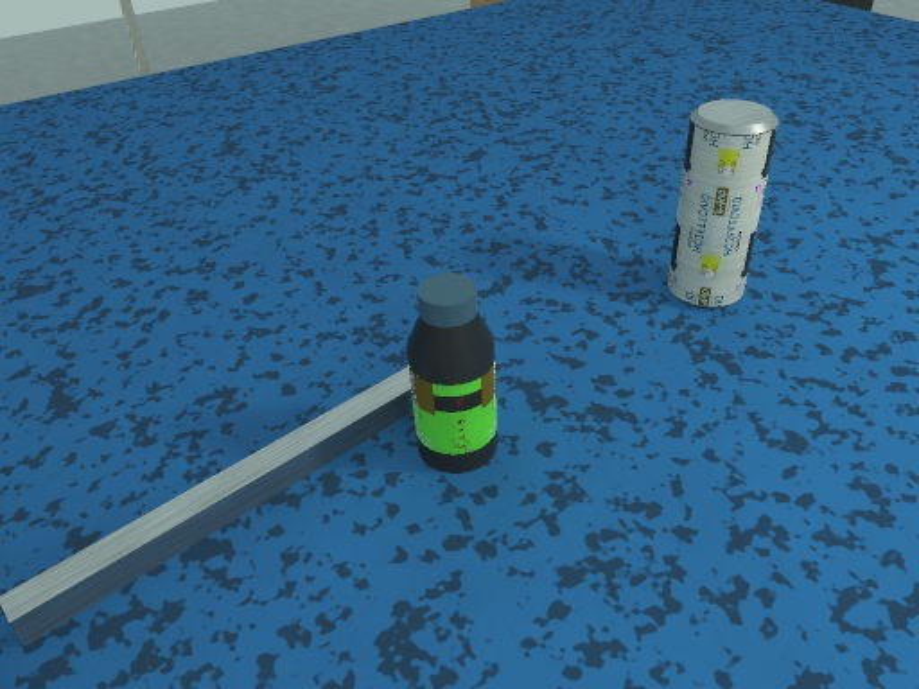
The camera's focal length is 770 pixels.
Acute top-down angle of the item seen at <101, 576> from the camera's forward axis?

around 51 deg

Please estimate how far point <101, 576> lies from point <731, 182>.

around 42 cm

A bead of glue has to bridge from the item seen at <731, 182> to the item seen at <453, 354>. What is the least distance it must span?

around 18 cm

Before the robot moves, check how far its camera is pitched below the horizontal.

around 37 deg

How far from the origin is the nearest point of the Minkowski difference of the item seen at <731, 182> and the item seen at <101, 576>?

around 19 cm

